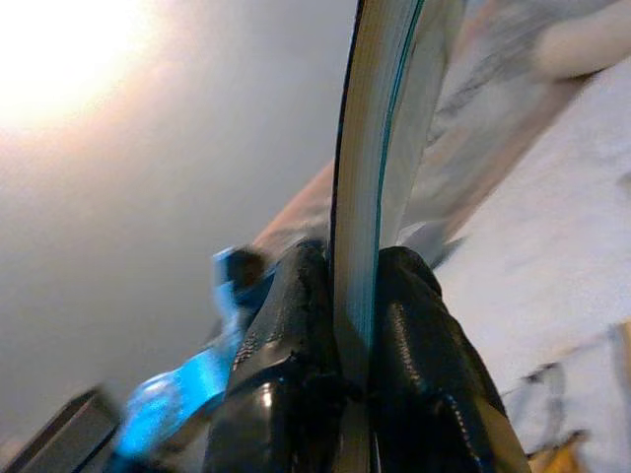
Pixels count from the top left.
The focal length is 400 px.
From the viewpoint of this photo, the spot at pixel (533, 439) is 398 mm away.
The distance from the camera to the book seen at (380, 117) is 63 mm.
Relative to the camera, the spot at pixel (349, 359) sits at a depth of 70 mm.
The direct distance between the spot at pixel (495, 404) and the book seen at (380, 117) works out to 48 mm.
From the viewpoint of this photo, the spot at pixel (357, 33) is 62 mm away.
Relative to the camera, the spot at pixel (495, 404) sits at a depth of 61 mm.
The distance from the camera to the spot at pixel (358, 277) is 69 mm.
